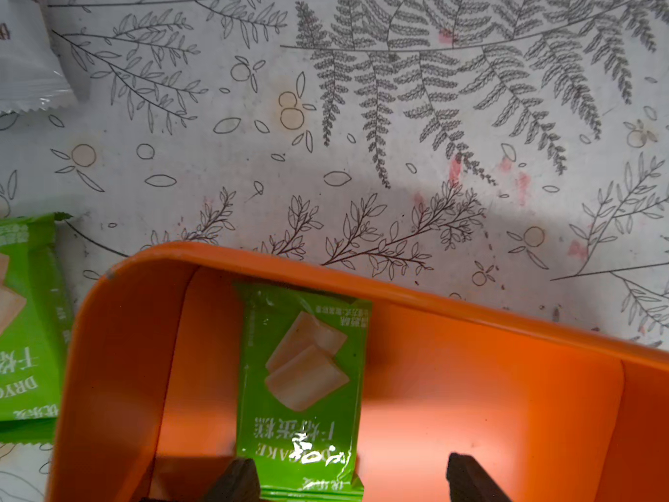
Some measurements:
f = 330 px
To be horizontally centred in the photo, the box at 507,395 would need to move left.
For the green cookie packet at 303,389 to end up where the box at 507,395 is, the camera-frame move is 8 centimeters right, 1 centimeter down and 3 centimeters forward.
